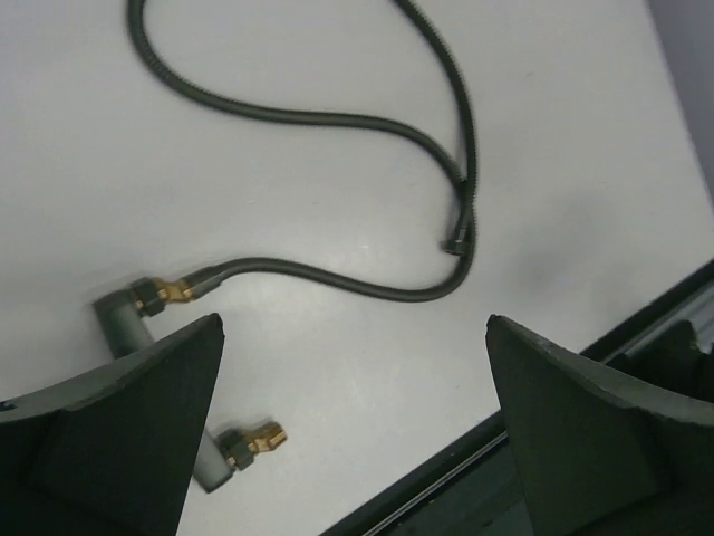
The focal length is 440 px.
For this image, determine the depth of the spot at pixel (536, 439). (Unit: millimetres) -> 109 millimetres
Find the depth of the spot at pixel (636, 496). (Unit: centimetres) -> 7.0 centimetres
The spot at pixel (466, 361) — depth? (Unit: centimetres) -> 47.8 centimetres
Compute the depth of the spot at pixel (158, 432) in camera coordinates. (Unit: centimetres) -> 10.3 centimetres
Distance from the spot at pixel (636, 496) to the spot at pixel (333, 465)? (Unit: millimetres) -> 375 millimetres
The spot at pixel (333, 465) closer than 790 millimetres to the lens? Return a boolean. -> true
